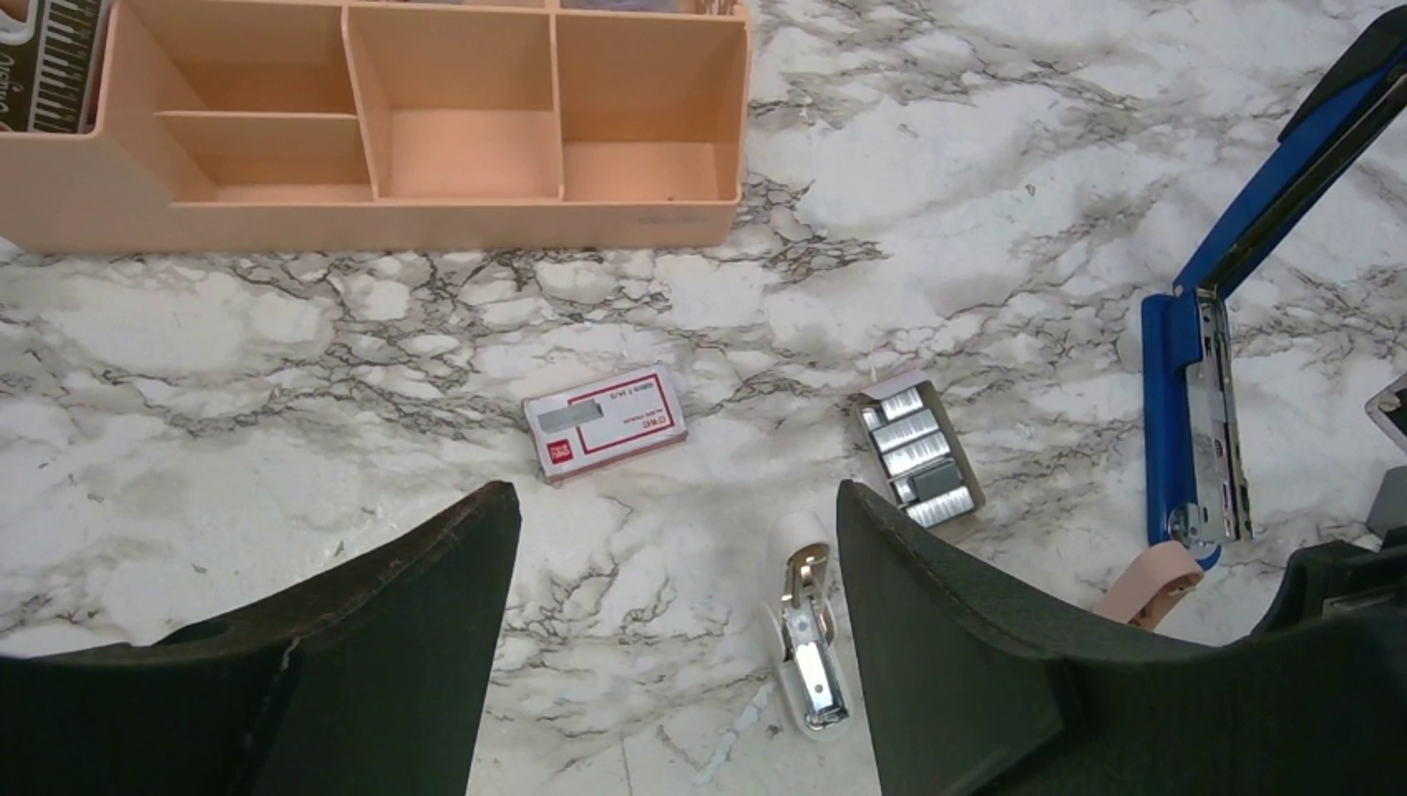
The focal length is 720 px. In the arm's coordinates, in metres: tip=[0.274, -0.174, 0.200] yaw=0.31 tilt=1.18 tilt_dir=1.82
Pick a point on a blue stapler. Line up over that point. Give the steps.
Blue stapler: pixel (1198, 501)
Going straight down, the gripper lands at: (626, 569)
Error right in the picture ≈ 0.281 m
Error up in the picture ≈ 0.032 m
Picture right, in the arm's axes = (cos(yaw), sin(yaw)) = (cos(0.31), sin(0.31)) = (0.952, 0.305)
Picture up, in the arm's axes = (-sin(yaw), cos(yaw)) = (-0.305, 0.952)
Move = error right * picture right + error up * picture up = 0.281 * (0.952, 0.305) + 0.032 * (-0.305, 0.952) = (0.258, 0.116) m
Target = tip + move = (0.274, -0.174) + (0.258, 0.116) = (0.532, -0.058) m
Length of the move = sqrt(0.258^2 + 0.116^2) = 0.283 m
Lined up already (within 0.02 m)? 0.283 >= 0.02, so no
